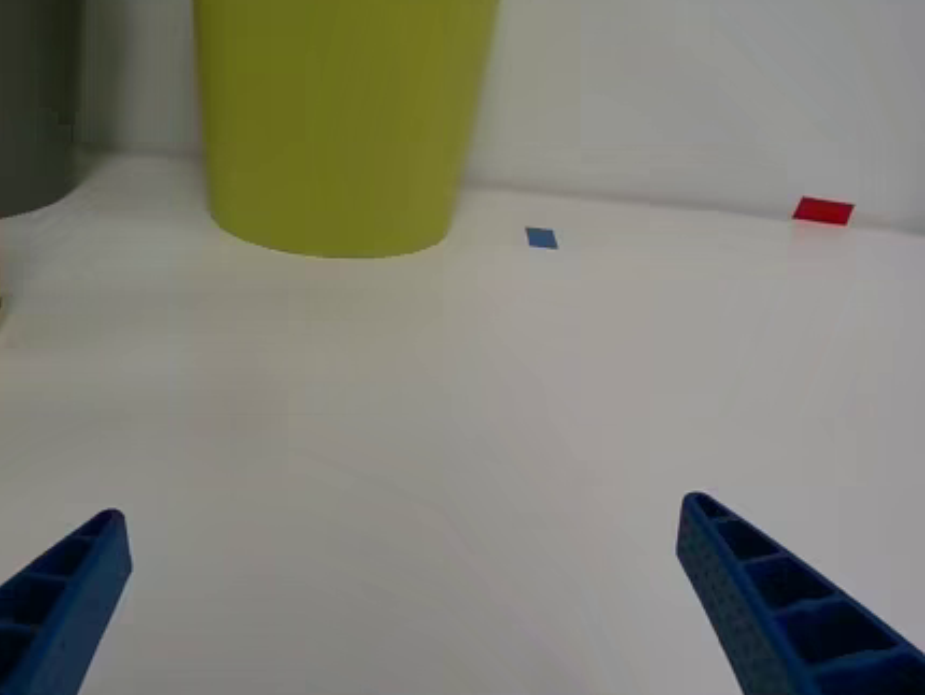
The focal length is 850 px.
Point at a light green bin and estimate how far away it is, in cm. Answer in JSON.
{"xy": [345, 9], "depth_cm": 43.2}
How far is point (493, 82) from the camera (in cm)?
63.5
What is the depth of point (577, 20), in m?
0.614
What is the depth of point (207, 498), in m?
0.284
